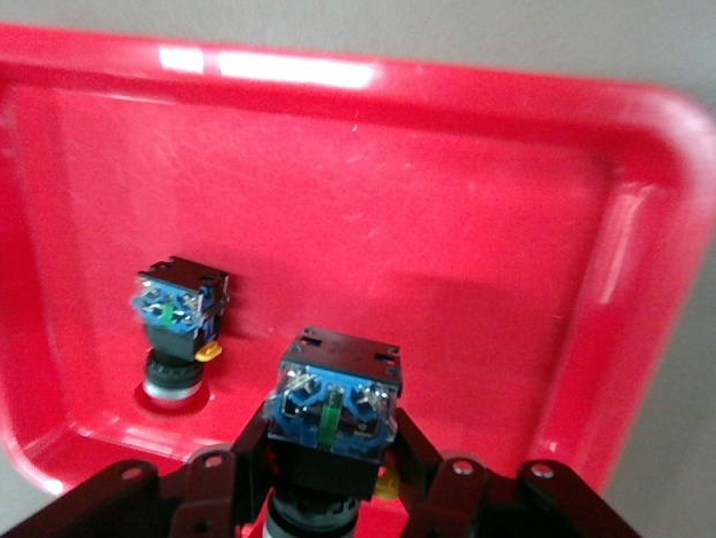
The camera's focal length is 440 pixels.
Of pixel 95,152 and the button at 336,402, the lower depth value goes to the button at 336,402.
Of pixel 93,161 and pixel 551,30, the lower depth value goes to pixel 551,30.
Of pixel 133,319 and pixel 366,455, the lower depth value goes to pixel 366,455.
